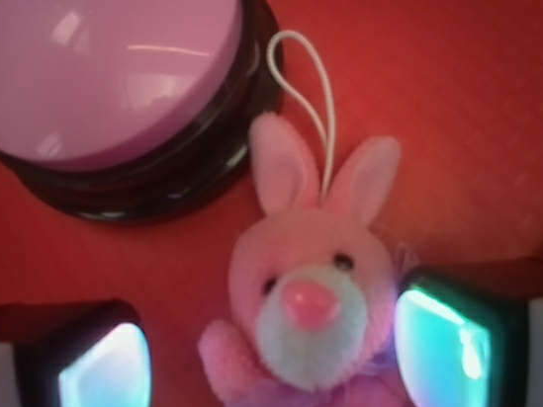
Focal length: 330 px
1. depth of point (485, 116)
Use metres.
0.087 m
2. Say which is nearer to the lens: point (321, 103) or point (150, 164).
point (150, 164)
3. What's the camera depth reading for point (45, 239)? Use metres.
0.086 m
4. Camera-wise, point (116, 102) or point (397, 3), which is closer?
point (116, 102)
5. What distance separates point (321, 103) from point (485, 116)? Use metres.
0.046 m
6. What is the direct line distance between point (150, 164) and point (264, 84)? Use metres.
0.033 m
